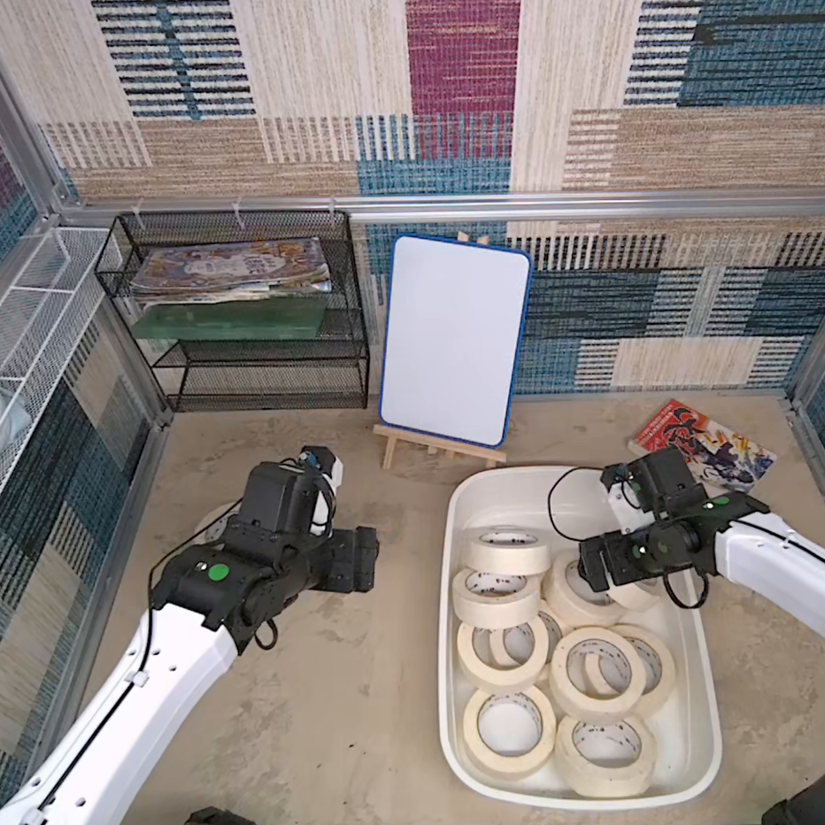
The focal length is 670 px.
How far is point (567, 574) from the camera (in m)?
0.930
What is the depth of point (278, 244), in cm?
95.8
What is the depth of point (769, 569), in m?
0.584
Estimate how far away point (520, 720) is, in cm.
86.3
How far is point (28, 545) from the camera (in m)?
0.894
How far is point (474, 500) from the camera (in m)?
1.009
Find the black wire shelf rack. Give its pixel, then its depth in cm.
(232, 312), 102.1 cm
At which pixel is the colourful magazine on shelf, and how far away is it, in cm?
(212, 268), 87.0 cm
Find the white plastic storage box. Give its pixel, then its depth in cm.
(553, 690), 83.8 cm
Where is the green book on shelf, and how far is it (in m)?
(301, 318), 1.020 m
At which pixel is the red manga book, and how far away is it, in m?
(727, 461), 1.121 m
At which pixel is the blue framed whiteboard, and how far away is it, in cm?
(461, 310), 97.0 cm
